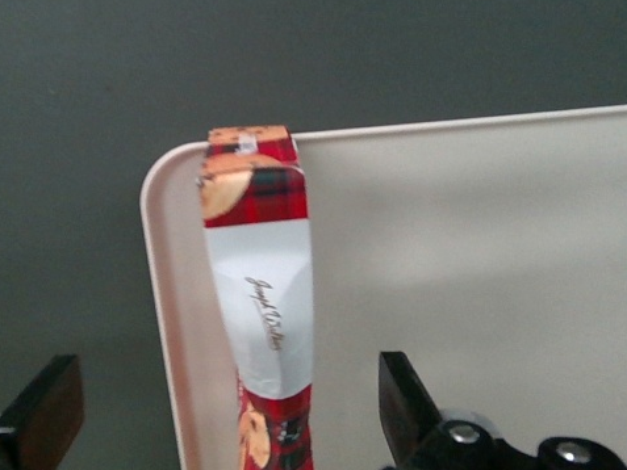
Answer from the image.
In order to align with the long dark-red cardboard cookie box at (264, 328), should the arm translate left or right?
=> right
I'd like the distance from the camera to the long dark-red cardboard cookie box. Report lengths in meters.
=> 0.18
